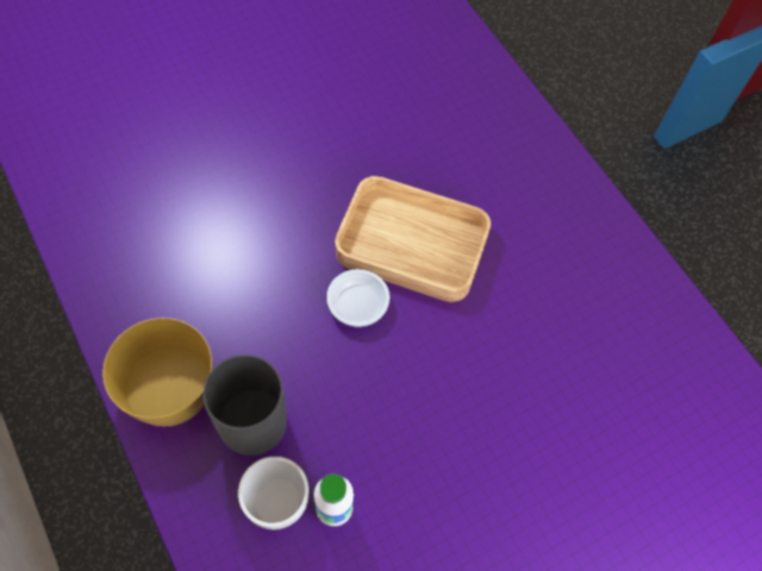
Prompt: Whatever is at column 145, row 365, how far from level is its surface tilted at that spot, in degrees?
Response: 1 deg

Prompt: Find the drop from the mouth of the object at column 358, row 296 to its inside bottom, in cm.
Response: 2 cm

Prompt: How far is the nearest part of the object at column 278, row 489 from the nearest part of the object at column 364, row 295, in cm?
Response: 20 cm

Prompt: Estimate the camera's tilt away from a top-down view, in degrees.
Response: 27 deg

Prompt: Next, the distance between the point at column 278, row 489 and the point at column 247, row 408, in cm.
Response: 11 cm

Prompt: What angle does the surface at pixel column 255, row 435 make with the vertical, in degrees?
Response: 0 deg

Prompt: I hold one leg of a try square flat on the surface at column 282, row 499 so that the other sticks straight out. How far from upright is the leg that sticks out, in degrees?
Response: 0 deg

